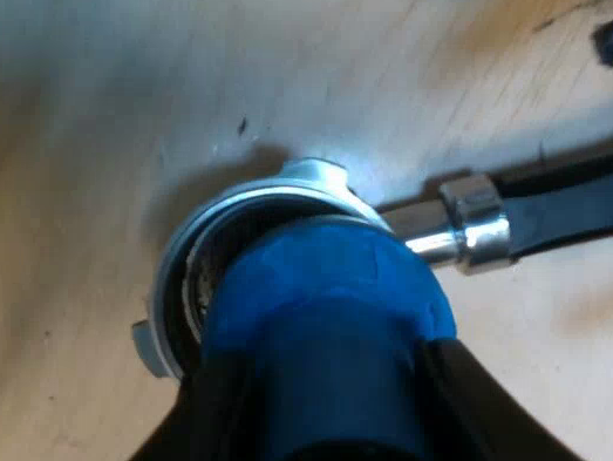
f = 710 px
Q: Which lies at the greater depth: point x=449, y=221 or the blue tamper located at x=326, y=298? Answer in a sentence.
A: Of the two, point x=449, y=221 and the blue tamper located at x=326, y=298, the farther is point x=449, y=221.
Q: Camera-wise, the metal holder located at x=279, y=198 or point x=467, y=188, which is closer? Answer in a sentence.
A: Of point x=467, y=188 and the metal holder located at x=279, y=198, the one nearer the lens is the metal holder located at x=279, y=198.
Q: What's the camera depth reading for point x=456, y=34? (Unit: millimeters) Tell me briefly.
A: Point x=456, y=34 sits 198mm from the camera.
